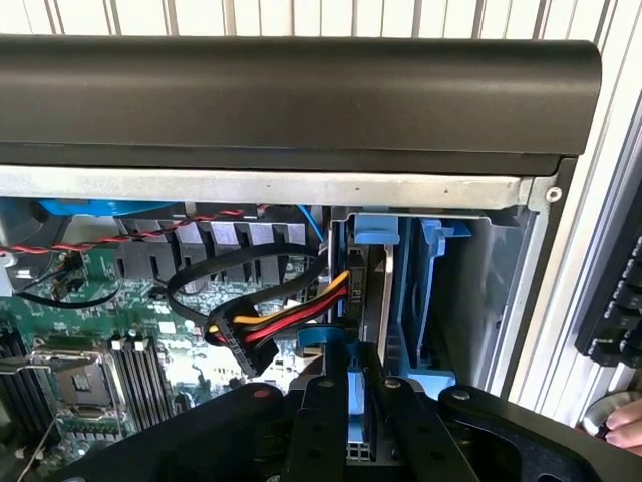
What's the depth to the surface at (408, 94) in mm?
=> 112
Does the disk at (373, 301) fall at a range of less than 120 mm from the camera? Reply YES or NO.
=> NO
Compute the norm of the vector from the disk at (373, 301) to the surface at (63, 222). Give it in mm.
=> 148
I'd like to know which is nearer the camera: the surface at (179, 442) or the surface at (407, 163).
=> surface at (179, 442)
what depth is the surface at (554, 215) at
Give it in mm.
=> 125
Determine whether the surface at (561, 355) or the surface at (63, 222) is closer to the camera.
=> surface at (63, 222)
